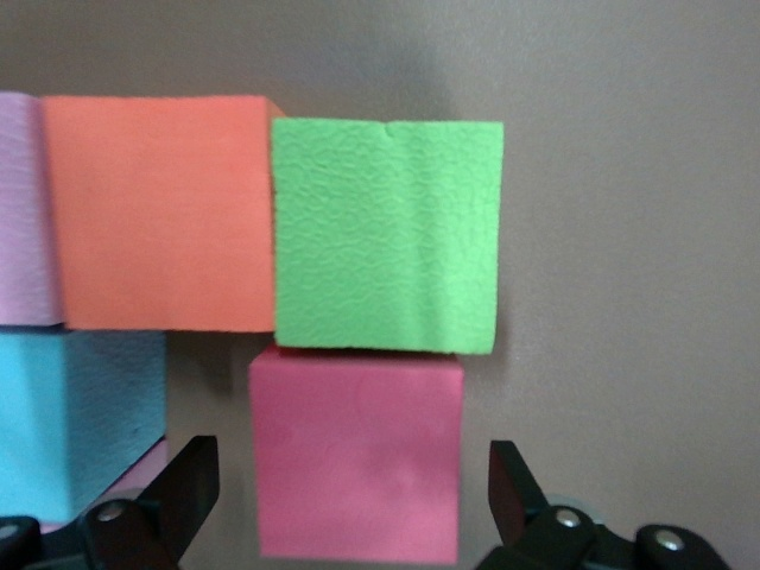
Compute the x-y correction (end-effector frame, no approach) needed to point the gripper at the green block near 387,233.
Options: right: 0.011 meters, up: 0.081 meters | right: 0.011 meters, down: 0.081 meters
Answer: right: 0.011 meters, up: 0.081 meters
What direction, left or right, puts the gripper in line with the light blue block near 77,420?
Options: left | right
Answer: left
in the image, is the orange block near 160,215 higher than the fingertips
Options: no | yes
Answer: yes
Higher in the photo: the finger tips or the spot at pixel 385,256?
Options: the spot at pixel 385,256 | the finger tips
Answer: the spot at pixel 385,256
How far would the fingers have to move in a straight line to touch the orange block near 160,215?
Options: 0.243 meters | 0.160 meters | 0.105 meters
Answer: 0.105 meters
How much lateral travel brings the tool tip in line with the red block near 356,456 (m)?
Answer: Right: 0.003 meters.
